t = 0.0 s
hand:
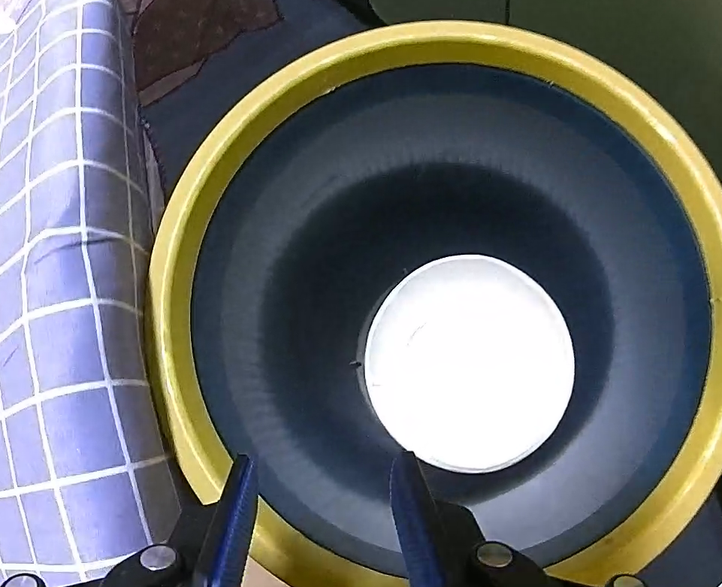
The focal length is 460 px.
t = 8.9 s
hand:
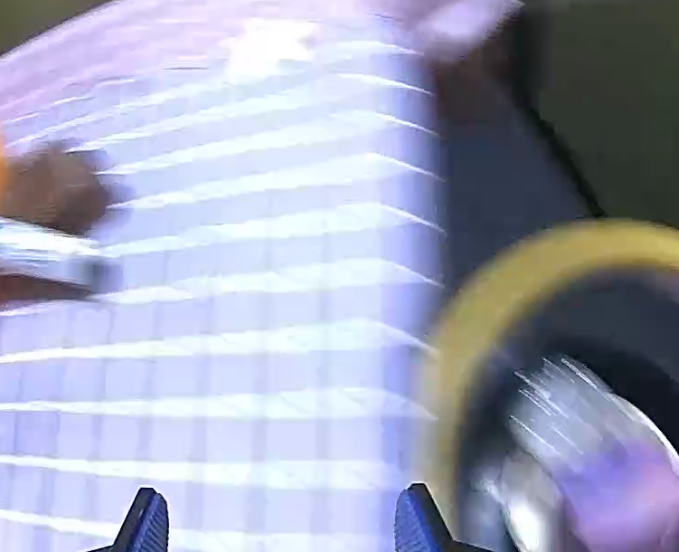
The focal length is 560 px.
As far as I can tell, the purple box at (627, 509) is 10.5 inches from the camera.
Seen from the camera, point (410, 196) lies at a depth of 9.8 inches.
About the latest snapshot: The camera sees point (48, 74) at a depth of 14.0 inches.
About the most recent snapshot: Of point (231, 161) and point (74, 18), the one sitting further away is point (74, 18).
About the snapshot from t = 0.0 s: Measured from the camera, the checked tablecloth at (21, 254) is 5.3 inches away.
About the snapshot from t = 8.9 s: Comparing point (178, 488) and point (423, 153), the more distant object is point (423, 153).
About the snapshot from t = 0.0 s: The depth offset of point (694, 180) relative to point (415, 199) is -3.0 inches.
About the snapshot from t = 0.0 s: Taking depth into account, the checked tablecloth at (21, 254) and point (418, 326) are 7.1 inches apart.
